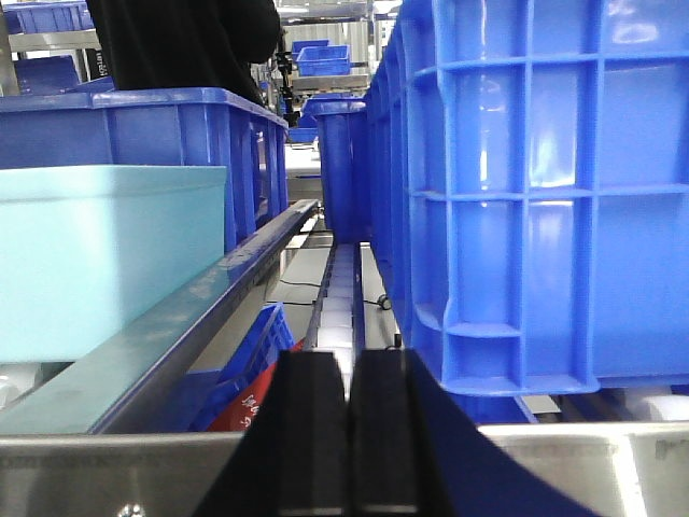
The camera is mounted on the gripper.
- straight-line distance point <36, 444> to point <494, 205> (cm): 19
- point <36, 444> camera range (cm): 18
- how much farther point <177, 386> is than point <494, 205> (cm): 6
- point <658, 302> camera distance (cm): 22
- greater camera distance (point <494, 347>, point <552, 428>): point <494, 347>
